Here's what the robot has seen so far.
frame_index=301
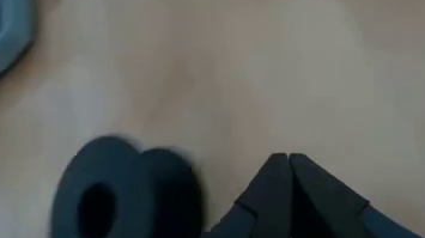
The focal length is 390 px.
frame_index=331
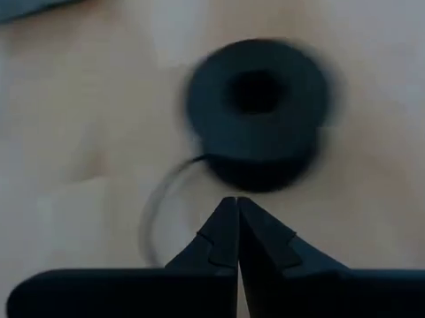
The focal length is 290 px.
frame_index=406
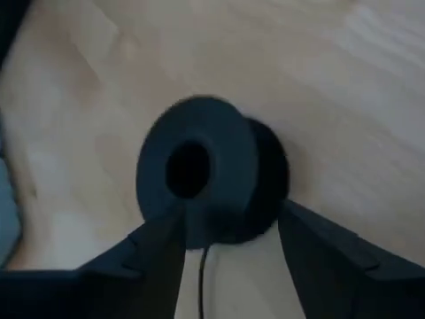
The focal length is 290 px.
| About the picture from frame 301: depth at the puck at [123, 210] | 16.7 centimeters. |
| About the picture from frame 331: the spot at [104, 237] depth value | 14.5 centimeters. |
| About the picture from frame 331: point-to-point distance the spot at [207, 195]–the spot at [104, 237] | 5.7 centimeters. |
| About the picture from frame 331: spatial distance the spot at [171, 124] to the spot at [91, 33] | 11.6 centimeters. |
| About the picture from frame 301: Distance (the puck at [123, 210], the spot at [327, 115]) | 9.2 centimeters. |
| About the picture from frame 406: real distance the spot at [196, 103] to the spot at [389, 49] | 8.3 centimeters. |
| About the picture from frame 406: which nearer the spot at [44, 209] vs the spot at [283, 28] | The spot at [283, 28]. |
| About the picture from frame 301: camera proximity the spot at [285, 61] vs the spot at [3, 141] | The spot at [285, 61]. |
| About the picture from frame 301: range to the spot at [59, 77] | 28.6 centimeters. |
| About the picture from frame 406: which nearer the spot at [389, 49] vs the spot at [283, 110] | The spot at [389, 49]. |
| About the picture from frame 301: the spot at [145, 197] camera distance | 16.1 centimeters. |
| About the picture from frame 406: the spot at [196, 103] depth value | 13.0 centimeters. |
